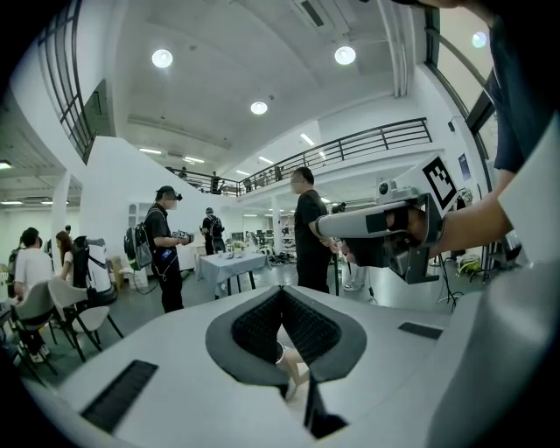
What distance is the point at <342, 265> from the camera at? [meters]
Approx. 3.436 meters
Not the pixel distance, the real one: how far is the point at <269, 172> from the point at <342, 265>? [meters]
Approx. 4.790 meters
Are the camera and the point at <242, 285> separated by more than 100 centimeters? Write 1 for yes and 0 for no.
1
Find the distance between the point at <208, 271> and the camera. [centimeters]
Approx. 158.0 centimeters
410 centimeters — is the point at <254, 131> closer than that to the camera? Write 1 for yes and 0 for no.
0
